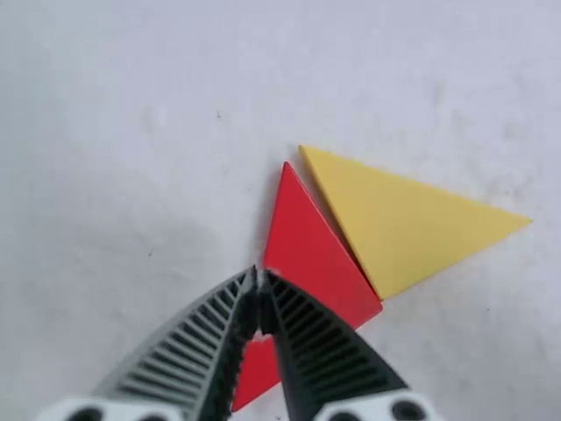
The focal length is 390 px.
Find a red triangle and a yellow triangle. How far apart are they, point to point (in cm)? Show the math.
Red triangle: at (304, 252), depth ≈ 15.0 cm
Yellow triangle: at (408, 228), depth ≈ 15.0 cm
Gap across the image ≈ 4.0 cm
Depth gap = 15.0 − 15.0 = 0.0 cm
Total distance = √(gap across the image² + depth gap²) = √(4.0² + 0.0²) = 4.0 cm
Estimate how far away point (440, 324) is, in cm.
15.7
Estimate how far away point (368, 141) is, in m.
0.16
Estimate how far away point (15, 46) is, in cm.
16.1
